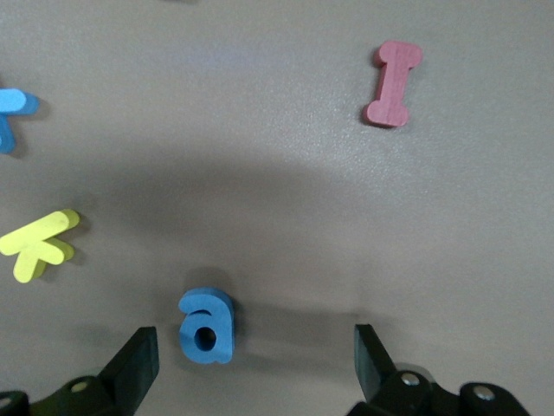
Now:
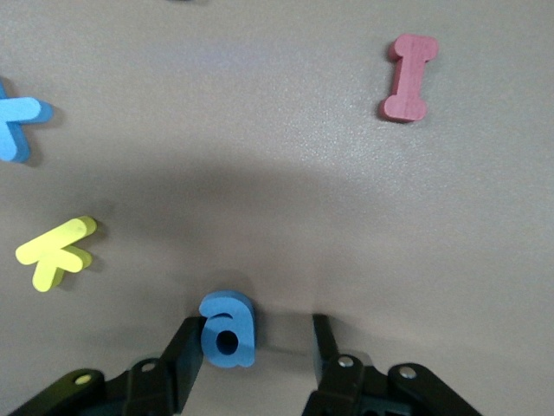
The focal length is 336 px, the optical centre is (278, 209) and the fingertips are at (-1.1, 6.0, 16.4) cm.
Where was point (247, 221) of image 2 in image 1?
[230, 219]
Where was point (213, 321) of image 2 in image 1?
[192, 318]
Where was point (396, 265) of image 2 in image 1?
[375, 268]
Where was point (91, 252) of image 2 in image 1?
[73, 245]
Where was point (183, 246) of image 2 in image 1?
[166, 242]
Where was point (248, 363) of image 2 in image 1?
[226, 359]
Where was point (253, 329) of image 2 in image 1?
[232, 326]
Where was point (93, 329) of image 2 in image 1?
[73, 322]
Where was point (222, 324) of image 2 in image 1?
[200, 320]
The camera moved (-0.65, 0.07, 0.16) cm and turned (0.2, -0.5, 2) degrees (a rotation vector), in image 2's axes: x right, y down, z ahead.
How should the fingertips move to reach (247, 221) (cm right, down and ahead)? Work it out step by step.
Match in image 1: (230, 219)
Lens distortion: small
With the camera's turn undone = (230, 219) rotated by (-0.2, 0.5, -2) degrees = (233, 222)
Parallax in x = 233 − 247 = -14 px
Pixels from centre = 233 − 278 = -45 px
Depth = (focal length × move right − pixels from centre × move ahead) ÷ parallax = (336 × (-0.65) − (-45) × 0.16) ÷ (-14) = (-218.4 − (-7.2)) ÷ (-14) = -211.2 ÷ (-14) = 15.1 cm
Right of the camera = (x − centre x) × depth ÷ focal length = (247 − 278) × 15.1 ÷ 336 = -1.4 cm
Down from the camera = (y − centre y) × depth ÷ focal length = (221 − 209) × 15.1 ÷ 336 = 0.5 cm
From the fingertips = (right, down, depth) − fingertips = (-1.4, 0.5, 15.1) − (-1.1, 6.0, 16.4) = (-0.3, -5.5, -1.3) cm
If I closed now, would that point be between the fingertips? no
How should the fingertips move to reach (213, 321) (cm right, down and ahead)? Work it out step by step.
Match in image 1: (192, 318)
Lens distortion: small
With the camera's turn undone = (192, 318) rotated by (-0.2, 0.5, -2) degrees = (199, 322)
Parallax in x = 199 − 213 = -14 px
Pixels from centre = 199 − 278 = -79 px
Depth = (focal length × move right − pixels from centre × move ahead) ÷ parallax = (336 × (-0.65) − (-79) × 0.16) ÷ (-14) = (-218.4 − (-12.64)) ÷ (-14) = -205.76 ÷ (-14) = 14.7 cm
Right of the camera = (x − centre x) × depth ÷ focal length = (213 − 278) × 14.7 ÷ 336 = -2.8 cm
Down from the camera = (y − centre y) × depth ÷ focal length = (321 − 209) × 14.7 ÷ 336 = 4.9 cm
From the fingertips = (right, down, depth) − fingertips = (-2.8, 4.9, 14.7) − (-1.1, 6.0, 16.4) = (-1.7, -1.1, -1.7) cm
If I closed now, would that point be between the fingertips? maybe
